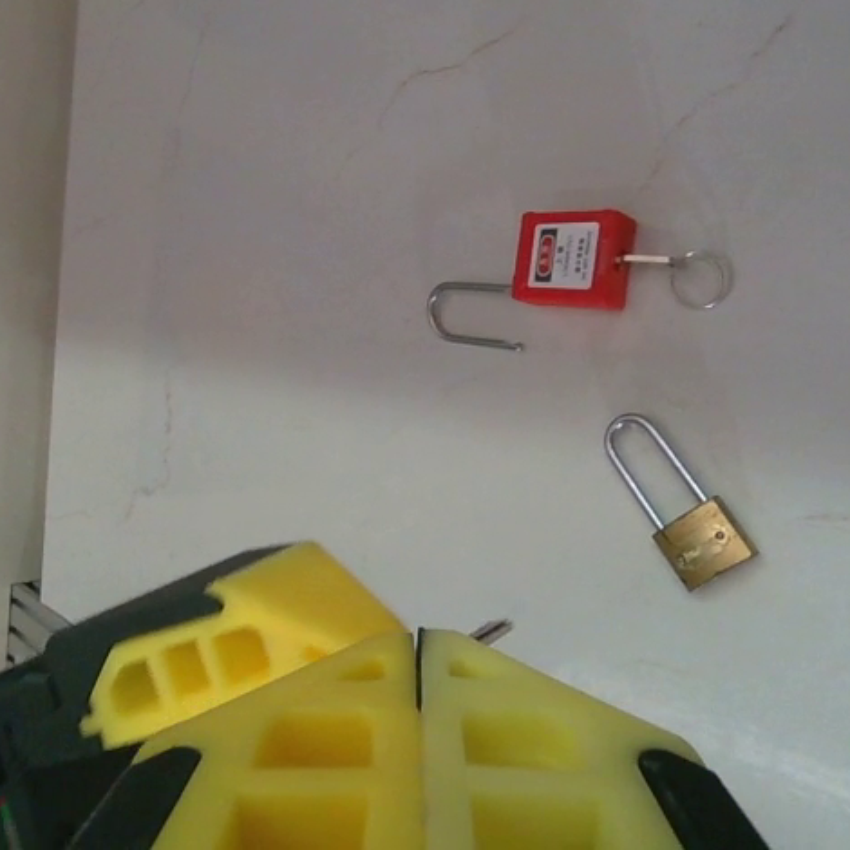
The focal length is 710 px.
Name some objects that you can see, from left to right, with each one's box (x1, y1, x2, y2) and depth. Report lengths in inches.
1. red padlock: [427, 210, 731, 351], 11.5 in
2. brass padlock: [604, 414, 758, 591], 10.5 in

